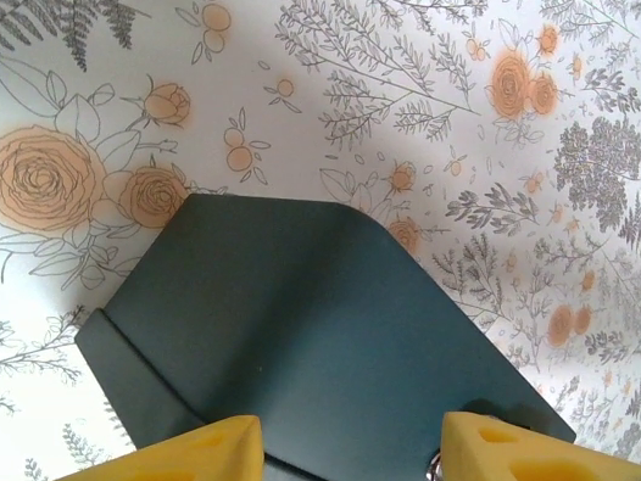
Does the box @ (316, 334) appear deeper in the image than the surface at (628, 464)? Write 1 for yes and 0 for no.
1
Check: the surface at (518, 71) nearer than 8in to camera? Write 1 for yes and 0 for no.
0
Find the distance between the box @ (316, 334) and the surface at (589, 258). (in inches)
approx 15.9in
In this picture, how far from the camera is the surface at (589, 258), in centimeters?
It's about 42.8cm away.
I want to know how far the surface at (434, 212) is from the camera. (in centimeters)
I'd say 30.5cm.
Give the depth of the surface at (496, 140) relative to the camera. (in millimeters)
330mm.
